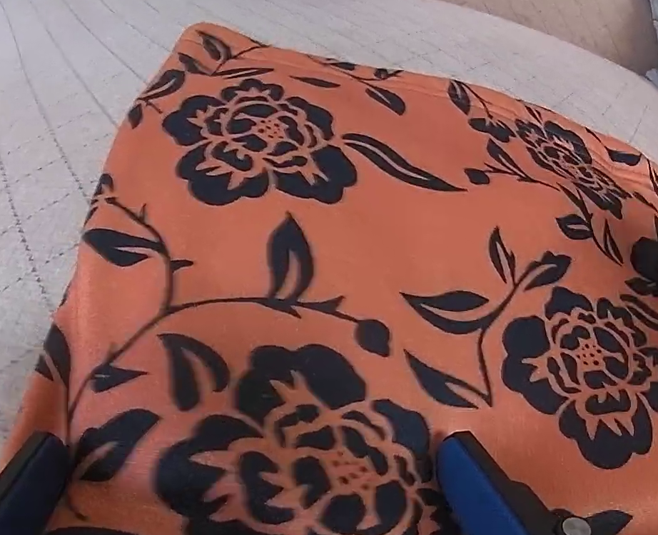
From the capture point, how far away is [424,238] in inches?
5.85

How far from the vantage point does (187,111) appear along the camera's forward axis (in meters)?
0.17

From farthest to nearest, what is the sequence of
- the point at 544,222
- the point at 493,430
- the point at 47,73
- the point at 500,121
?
1. the point at 47,73
2. the point at 500,121
3. the point at 544,222
4. the point at 493,430

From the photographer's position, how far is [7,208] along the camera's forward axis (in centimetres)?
16.5

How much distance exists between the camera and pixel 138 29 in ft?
1.02

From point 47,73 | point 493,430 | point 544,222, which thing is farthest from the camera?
point 47,73

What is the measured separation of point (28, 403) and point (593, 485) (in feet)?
0.55

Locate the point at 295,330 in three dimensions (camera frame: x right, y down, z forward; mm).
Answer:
(-9, 17, 117)

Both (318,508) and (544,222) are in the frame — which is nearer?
(318,508)

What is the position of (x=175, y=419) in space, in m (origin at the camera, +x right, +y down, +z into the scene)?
(-0.036, 0.036, 0.095)

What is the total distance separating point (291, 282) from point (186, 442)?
54 millimetres

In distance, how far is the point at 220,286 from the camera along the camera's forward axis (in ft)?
0.40

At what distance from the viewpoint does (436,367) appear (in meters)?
0.12

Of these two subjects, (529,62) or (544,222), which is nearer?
(544,222)

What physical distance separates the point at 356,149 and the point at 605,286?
11.6 cm

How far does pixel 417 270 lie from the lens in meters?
0.14

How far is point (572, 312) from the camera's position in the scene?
0.14 m

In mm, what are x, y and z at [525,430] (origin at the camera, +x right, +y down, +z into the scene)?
(60, 45, 114)

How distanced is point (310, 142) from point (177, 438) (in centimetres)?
11.7

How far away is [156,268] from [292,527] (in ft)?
0.26

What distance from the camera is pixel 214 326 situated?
112 millimetres

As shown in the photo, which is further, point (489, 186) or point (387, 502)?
point (489, 186)

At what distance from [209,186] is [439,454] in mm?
109
